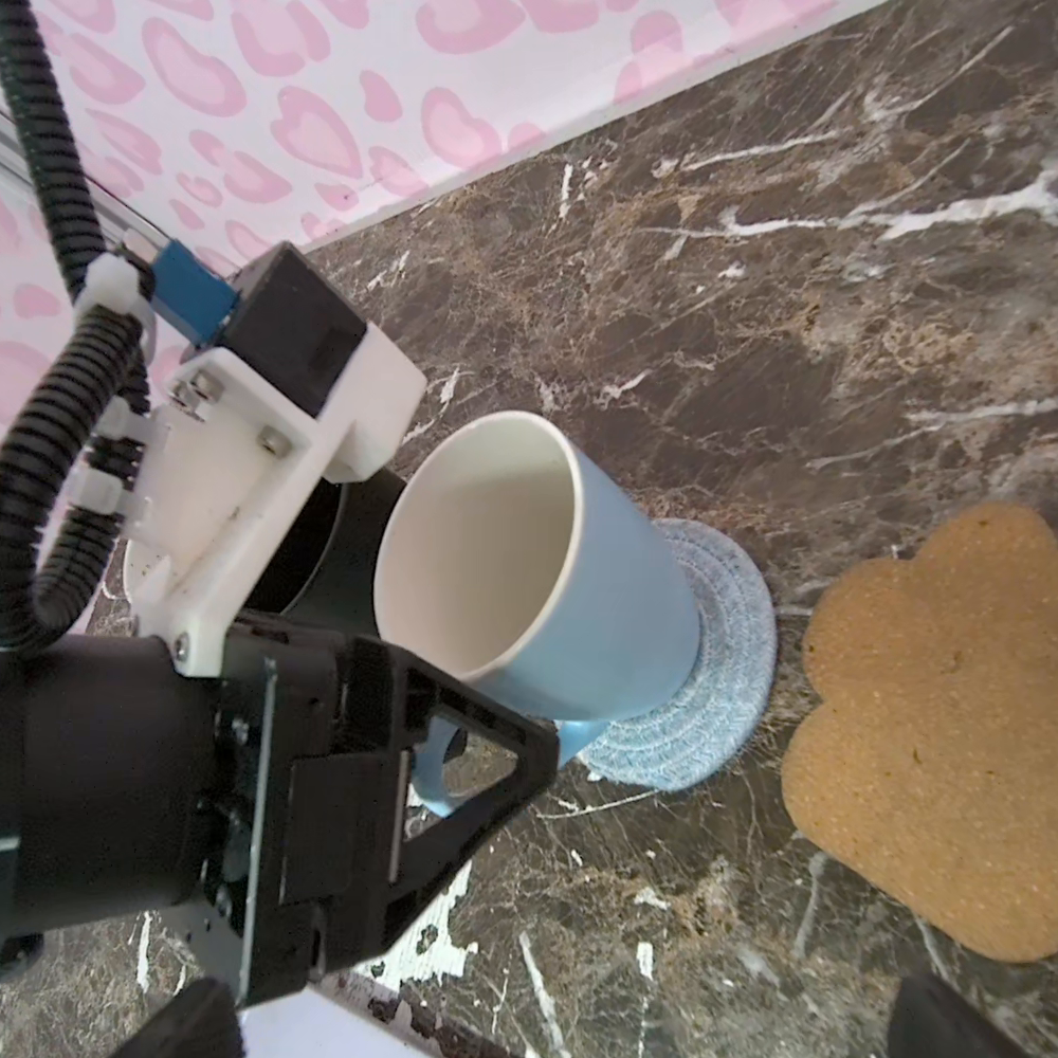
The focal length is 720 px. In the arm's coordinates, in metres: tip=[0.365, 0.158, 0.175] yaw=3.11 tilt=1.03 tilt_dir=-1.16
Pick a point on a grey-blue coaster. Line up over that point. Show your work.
Grey-blue coaster: pixel (726, 678)
Where the gripper would land: (871, 973)
Offset right in the picture ≈ -0.033 m
Offset up in the picture ≈ 0.093 m
Picture right, in the arm's axes = (cos(yaw), sin(yaw)) = (cos(3.11), sin(3.11)) = (-1.000, 0.032)
Picture up, in the arm's axes = (-sin(yaw), cos(yaw)) = (-0.032, -1.000)
Move = offset right × picture right + offset up × picture up = -0.033 × (-1.000, 0.032) + 0.093 × (-0.032, -1.000) = (0.030, -0.094) m
Goal = tip + move = (0.365, 0.158) + (0.030, -0.094) = (0.395, 0.064) m
Distance to move = √(0.030² + (-0.094)²) = 0.099 m
Lined up before moving (within 0.02 m)? 0.099 ≥ 0.02, so no
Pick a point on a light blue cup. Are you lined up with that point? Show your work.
Light blue cup: pixel (570, 589)
Where the gripper would land: (871, 973)
Offset right in the picture ≈ -0.035 m
Offset up in the picture ≈ 0.090 m
Picture right, in the arm's axes = (cos(yaw), sin(yaw)) = (cos(3.11), sin(3.11)) = (-1.000, 0.032)
Picture up, in the arm's axes = (-sin(yaw), cos(yaw)) = (-0.032, -1.000)
Move = offset right × picture right + offset up × picture up = -0.035 × (-1.000, 0.032) + 0.090 × (-0.032, -1.000) = (0.032, -0.091) m
Goal = tip + move = (0.365, 0.158) + (0.032, -0.091) = (0.397, 0.067) m
Distance to move = √(0.032² + (-0.091)²) = 0.096 m
Lined up (within 0.02 m)? 0.096 ≥ 0.02, so no
